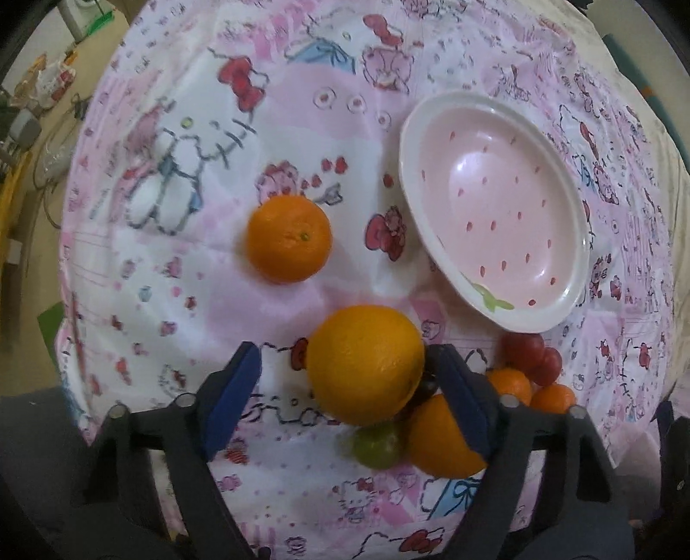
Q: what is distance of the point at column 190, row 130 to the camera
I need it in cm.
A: 12.1 cm or so.
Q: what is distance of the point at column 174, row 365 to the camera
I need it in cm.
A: 11.3 cm or so.
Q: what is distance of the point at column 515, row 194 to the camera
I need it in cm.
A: 19.1 cm or so.
